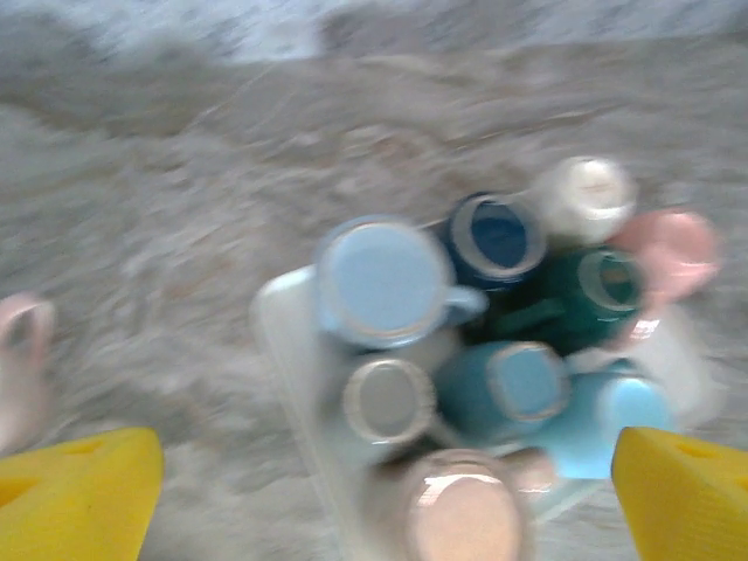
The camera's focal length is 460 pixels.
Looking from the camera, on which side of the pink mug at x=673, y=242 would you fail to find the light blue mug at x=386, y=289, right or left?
right

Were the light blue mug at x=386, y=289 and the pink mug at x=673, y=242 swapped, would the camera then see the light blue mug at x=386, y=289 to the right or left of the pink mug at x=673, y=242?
right

